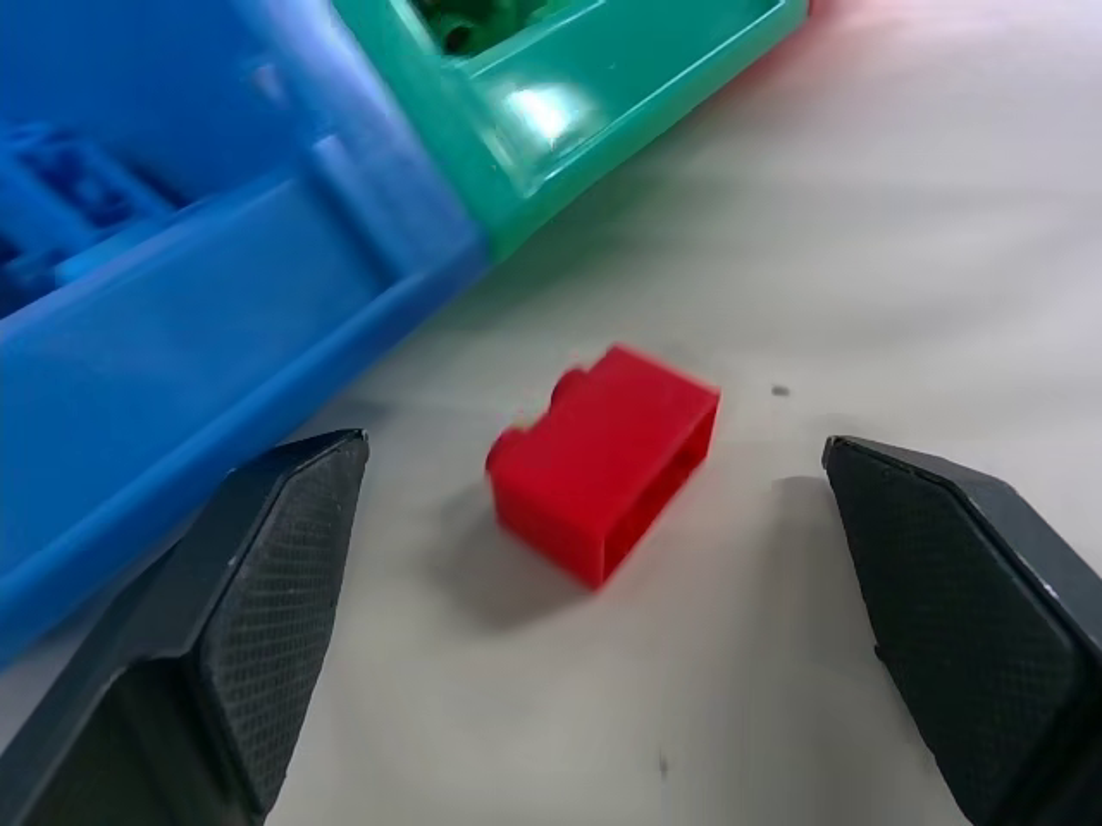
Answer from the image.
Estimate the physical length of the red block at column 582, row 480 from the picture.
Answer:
3.3 centimetres
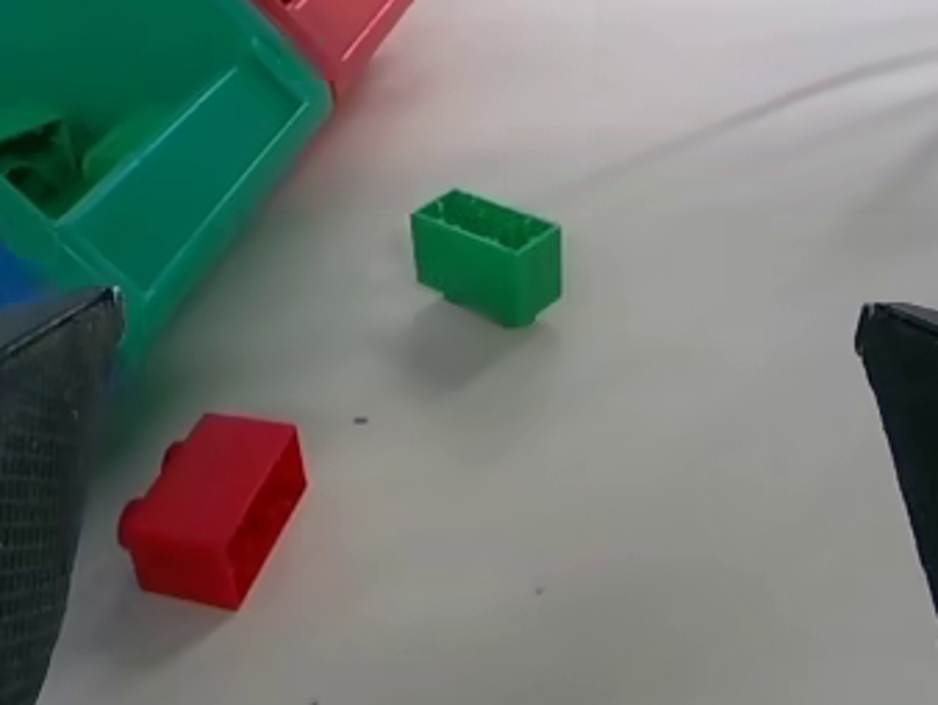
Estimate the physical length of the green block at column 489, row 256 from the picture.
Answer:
3.7 centimetres
